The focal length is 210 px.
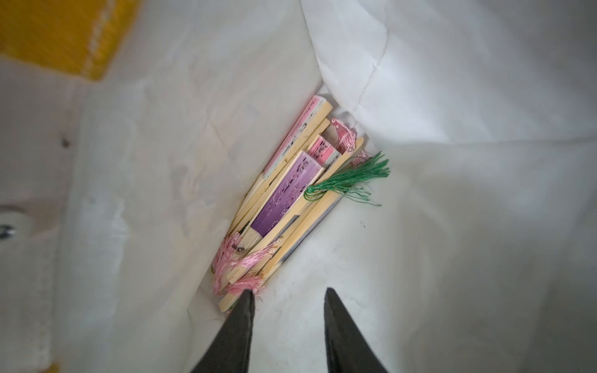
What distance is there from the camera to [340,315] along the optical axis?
76 mm

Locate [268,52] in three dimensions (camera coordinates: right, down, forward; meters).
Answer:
(-0.016, -0.084, 0.143)

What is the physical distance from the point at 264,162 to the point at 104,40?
0.552ft

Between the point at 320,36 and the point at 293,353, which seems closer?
the point at 320,36

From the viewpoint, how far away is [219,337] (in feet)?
0.221

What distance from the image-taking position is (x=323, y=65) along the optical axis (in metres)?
0.190

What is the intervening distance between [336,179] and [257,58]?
134 millimetres

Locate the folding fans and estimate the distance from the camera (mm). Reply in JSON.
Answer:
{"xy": [291, 193], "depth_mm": 235}

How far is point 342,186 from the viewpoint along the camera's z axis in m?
0.229

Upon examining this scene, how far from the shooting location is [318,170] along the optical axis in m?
0.223

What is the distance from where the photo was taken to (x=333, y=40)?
0.497 feet

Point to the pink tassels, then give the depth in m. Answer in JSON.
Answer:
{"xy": [224, 259], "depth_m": 0.273}

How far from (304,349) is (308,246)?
98mm

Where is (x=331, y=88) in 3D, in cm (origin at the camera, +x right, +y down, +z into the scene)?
(4.0, -8.8, 20.7)

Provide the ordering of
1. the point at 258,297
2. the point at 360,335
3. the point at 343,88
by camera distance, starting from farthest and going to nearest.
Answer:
the point at 258,297 > the point at 343,88 > the point at 360,335

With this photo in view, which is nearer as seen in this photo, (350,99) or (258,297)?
(350,99)

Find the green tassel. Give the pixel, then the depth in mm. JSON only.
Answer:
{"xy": [349, 177], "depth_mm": 227}

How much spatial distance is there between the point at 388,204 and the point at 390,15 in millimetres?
153

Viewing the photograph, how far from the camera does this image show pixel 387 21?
10.8cm

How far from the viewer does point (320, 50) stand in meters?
0.172
